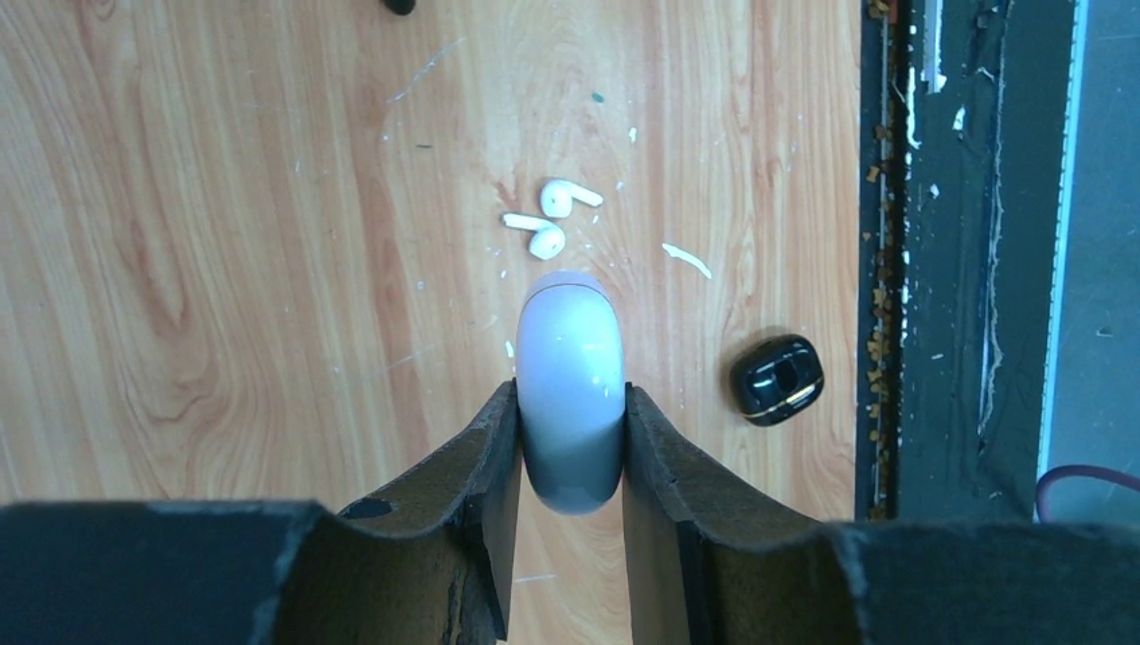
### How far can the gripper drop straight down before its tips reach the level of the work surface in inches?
5.9 inches

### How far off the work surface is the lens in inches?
11.4 inches

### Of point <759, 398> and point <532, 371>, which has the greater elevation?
point <532, 371>

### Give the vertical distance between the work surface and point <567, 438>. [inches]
7.2 inches

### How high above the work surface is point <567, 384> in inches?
7.2 inches

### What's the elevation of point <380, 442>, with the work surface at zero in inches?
0.0 inches

